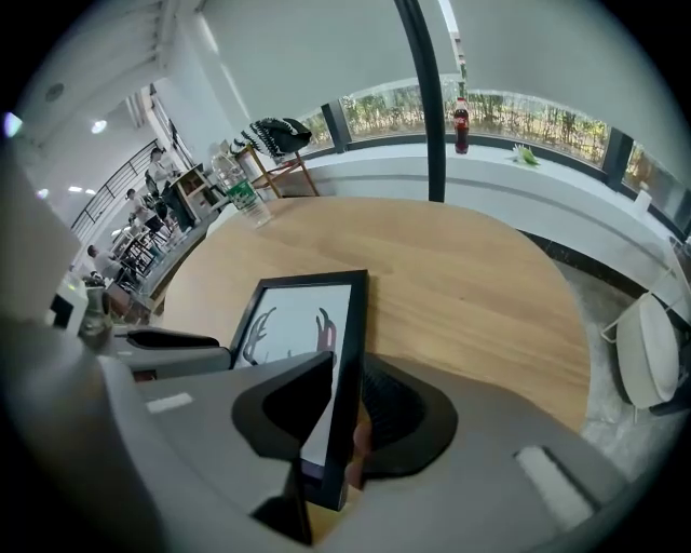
> How far is pixel (299, 278) from me, looking through this camera? A rough figure will do. Use a full sentence.
The photo places pixel (299, 278) at a depth of 196 mm.
> Work out how far pixel (293, 300) is from the camera's viewpoint. A rough figure will do. Use a full sentence.
From the lens, pixel (293, 300) is about 180 mm away.
> Let me check the distance from pixel (299, 278) to pixel (284, 326). A rough figure will do. Use a full sentence.
The distance separating pixel (299, 278) and pixel (284, 326) is roughly 64 mm.
